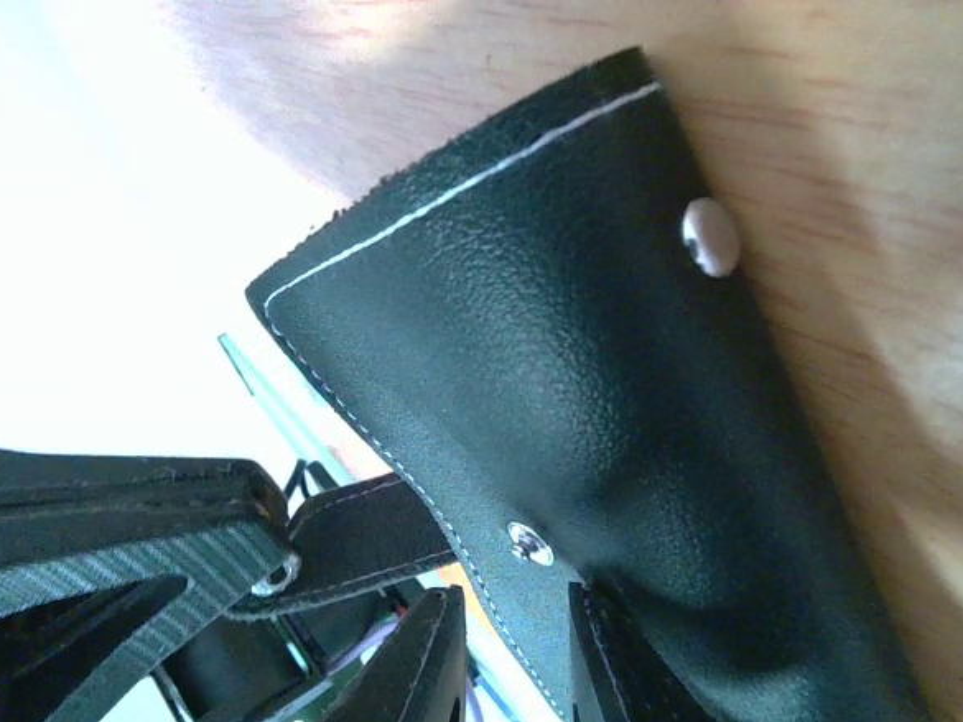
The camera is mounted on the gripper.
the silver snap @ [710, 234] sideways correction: right by 1.6cm
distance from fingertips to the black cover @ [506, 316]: 5.2cm
